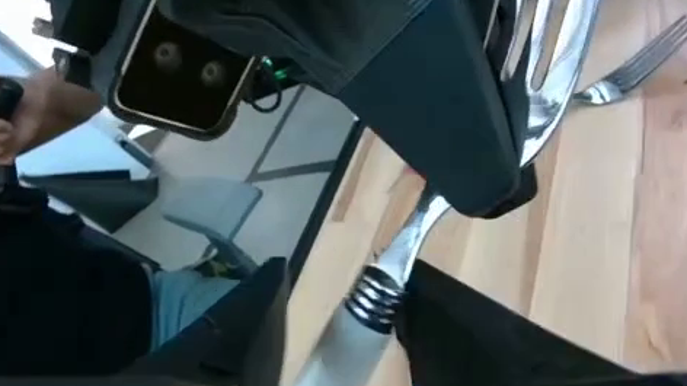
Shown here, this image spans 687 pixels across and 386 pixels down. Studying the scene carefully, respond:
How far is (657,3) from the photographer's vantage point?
1.154 feet

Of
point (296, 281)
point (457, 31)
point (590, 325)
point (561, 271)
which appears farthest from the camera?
point (296, 281)

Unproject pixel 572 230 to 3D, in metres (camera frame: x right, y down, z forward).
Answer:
(0.128, 0.021, 0.276)

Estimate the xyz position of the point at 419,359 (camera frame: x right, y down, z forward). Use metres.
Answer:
(0.014, 0.032, 0.092)

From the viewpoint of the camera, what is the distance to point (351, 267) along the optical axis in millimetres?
363

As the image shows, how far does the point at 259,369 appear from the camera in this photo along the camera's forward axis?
0.073m

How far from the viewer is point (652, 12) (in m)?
0.347

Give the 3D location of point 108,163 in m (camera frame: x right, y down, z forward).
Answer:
(-1.211, -0.150, 2.347)

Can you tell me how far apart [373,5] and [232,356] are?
6.8 centimetres

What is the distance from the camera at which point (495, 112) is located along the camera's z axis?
8.5 cm

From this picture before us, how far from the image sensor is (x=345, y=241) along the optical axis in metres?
0.387

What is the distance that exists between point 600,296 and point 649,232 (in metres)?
0.042

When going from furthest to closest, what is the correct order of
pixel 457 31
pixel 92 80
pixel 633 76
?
1. pixel 633 76
2. pixel 92 80
3. pixel 457 31

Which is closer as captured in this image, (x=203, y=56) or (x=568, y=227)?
(x=203, y=56)

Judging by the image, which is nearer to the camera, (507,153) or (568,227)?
(507,153)

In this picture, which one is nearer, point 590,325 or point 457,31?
point 457,31

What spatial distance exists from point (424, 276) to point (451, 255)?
22.8 centimetres

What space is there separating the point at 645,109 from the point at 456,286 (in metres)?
0.274

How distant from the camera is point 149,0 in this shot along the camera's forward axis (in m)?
0.128

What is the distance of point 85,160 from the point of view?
7.433 ft

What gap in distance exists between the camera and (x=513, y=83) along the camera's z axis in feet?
0.297

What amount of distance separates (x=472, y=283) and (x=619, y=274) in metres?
0.077

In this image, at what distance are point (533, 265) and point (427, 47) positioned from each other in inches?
8.68
